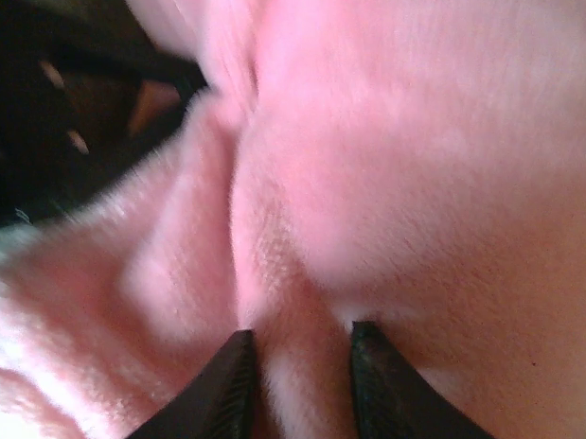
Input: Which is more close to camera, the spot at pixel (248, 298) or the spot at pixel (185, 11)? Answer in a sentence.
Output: Pretty sure it's the spot at pixel (248, 298).
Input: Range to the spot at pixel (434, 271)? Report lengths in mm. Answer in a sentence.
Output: The depth is 94 mm.
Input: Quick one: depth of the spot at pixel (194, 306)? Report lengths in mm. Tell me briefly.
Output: About 113 mm from the camera.
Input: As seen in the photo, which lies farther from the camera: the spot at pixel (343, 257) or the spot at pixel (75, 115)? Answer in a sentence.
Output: It's the spot at pixel (75, 115).
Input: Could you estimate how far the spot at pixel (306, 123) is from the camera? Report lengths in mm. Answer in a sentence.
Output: Its depth is about 111 mm.
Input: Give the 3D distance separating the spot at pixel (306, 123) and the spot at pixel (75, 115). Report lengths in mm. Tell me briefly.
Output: Roughly 76 mm.
